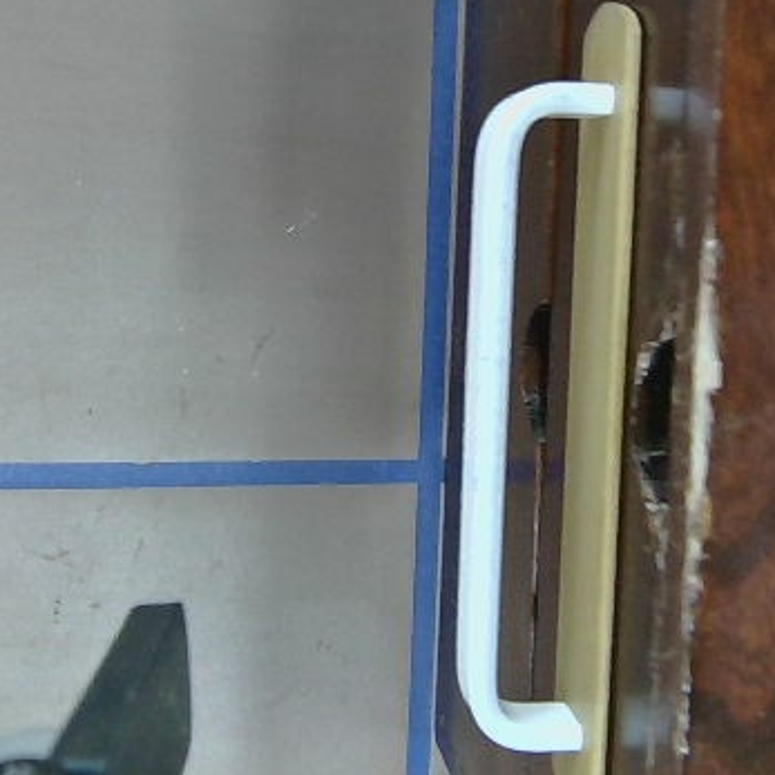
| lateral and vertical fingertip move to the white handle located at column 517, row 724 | right by 1.3 cm / down by 8.7 cm |
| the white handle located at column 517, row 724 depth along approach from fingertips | 8.3 cm |
